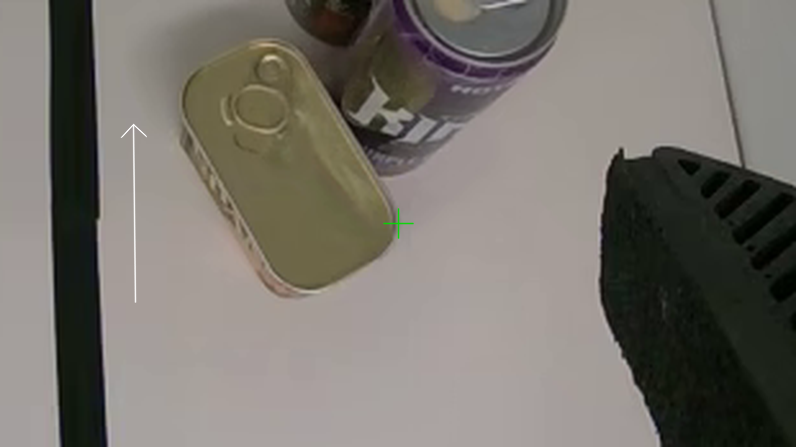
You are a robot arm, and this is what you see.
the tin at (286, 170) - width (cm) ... 6.0
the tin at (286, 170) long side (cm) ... 9.9
